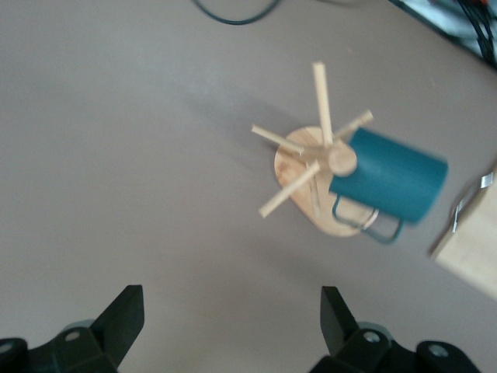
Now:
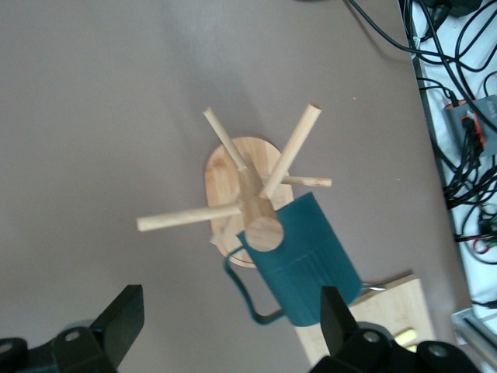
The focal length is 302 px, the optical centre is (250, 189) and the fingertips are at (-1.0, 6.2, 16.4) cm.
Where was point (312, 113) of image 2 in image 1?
[318, 69]
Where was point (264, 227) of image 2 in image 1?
[338, 156]
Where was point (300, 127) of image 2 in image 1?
[318, 87]
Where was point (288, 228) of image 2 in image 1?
[357, 151]
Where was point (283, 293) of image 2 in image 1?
[389, 202]
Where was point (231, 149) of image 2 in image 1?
[287, 142]
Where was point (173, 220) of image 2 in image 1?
[280, 197]
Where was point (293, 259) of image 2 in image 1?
[377, 170]
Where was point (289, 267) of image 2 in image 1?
[377, 179]
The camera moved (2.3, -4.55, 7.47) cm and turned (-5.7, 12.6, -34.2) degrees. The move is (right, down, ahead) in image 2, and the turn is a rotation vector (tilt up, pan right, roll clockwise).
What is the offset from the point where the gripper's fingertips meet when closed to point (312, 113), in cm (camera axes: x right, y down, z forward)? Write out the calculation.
Match in image 1: (318, 69)
Lens distortion: small
Corrected for the turn = (318, 69) rotated by (5.7, -12.6, 34.2) degrees = (319, 82)
Parallax in y = 82 − 113 = -31 px
Pixels from centre = 82 − 189 = -107 px
Depth = (focal length × move down − pixels from centre × move ahead) / parallax = (302 × (-4.55) − (-107) × 7.47) / (-31) = (-1374.1 − (-799.29)) / (-31) = -574.81 / (-31) = 18.5 cm
Right of the camera = (x − centre x) × depth / focal length = (312 − 250) × 18.5 / 302 = 3.8 cm
Down from the camera = (y − centre y) × depth / focal length = (113 − 189) × 18.5 / 302 = -4.7 cm
From the fingertips = (right, down, depth) − fingertips = (3.8, -4.7, 18.5) − (-1.0, 6.2, 16.4) = (4.8, -10.9, 2.1) cm
Between the fingers? no
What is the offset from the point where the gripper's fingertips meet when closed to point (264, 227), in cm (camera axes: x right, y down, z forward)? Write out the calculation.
Match in image 1: (338, 156)
Lens distortion: small
Corrected for the turn = (338, 156) rotated by (5.7, -12.6, 34.2) degrees = (285, 164)
Parallax in y = 164 − 227 = -63 px
Pixels from centre = 164 − 189 = -25 px
Depth = (focal length × move down − pixels from centre × move ahead) / parallax = (302 × (-4.55) − (-25) × 7.47) / (-63) = (-1374.1 − (-186.75)) / (-63) = -1187.35 / (-63) = 18.8 cm
Right of the camera = (x − centre x) × depth / focal length = (264 − 250) × 18.8 / 302 = 0.9 cm
Down from the camera = (y − centre y) × depth / focal length = (227 − 189) × 18.8 / 302 = 2.4 cm
From the fingertips = (right, down, depth) − fingertips = (0.9, 2.4, 18.8) − (-1.0, 6.2, 16.4) = (1.9, -3.8, 2.4) cm
Between the fingers? no
